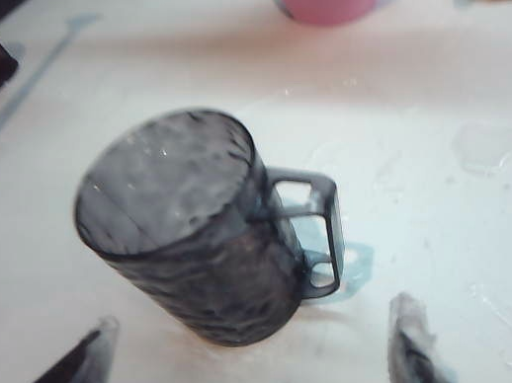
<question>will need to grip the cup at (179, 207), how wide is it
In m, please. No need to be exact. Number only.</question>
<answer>0.07</answer>
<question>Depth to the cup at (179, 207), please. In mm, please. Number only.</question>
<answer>223</answer>
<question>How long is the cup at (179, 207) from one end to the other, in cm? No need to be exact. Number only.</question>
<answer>12</answer>
